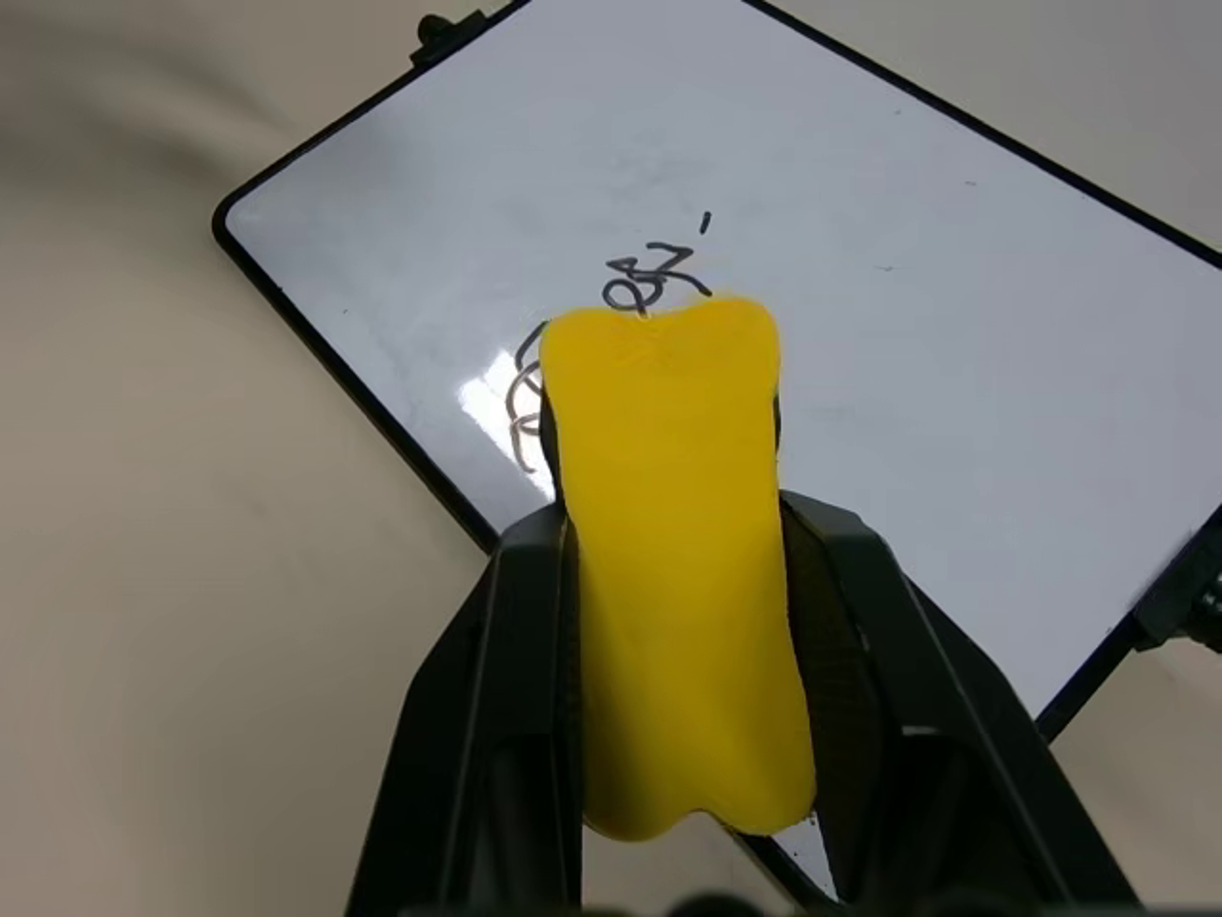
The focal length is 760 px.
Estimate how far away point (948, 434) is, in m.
0.177
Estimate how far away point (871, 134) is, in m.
0.217
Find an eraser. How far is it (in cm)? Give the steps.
Location: (674, 575)
Opposite edges: (657, 315), (698, 810)
Apparent size = √((698 - 657)² + (810 - 315)²) = 497 px
Physical size ≈ 5.9 cm
Distance from the camera = focal length · physical size / apparent size = 760 · 5.9 / 497 = 9.0 cm
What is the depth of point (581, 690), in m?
0.084
